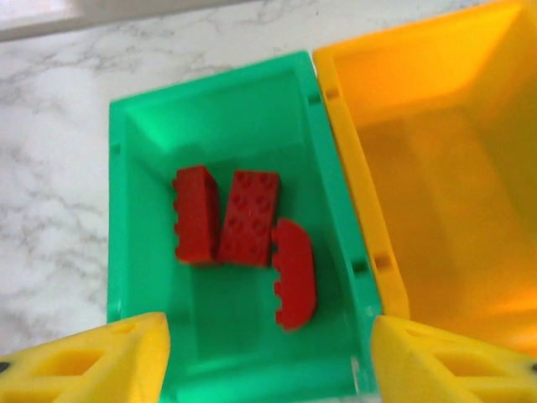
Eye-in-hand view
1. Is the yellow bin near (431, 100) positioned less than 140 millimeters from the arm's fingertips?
no
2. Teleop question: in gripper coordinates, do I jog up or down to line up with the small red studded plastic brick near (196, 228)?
Go down.
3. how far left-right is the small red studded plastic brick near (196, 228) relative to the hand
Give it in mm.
Estimate: 47 millimeters to the left.
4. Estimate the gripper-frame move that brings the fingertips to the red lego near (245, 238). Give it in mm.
Measured from the fingertips in the gripper's own frame, the red lego near (245, 238) lies 16 millimeters to the left, 35 millimeters down and 111 millimeters forward.
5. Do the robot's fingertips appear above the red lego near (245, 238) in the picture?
No.
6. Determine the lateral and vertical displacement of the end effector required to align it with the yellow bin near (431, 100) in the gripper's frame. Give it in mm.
You'd move 113 millimeters to the right and 42 millimeters up.
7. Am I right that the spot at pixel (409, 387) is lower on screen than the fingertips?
Yes.
